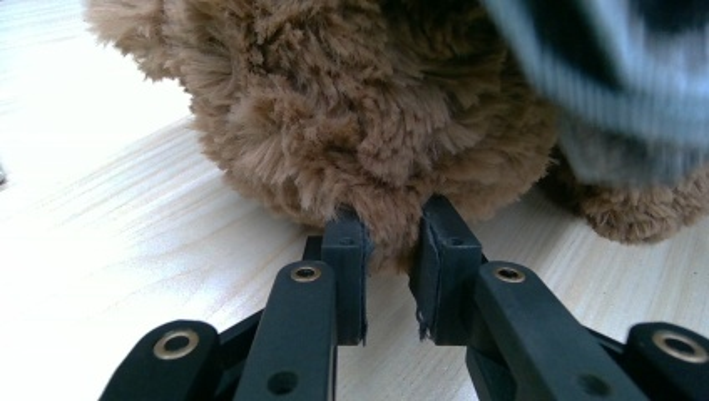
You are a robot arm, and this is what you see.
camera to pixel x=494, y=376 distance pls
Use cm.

6.6 cm

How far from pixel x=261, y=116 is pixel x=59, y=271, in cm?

11.2 cm

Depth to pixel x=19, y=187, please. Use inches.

6.4 in

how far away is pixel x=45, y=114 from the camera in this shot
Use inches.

7.9 in

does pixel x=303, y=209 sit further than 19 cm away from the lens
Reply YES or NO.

NO

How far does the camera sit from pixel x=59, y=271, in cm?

13.5 cm

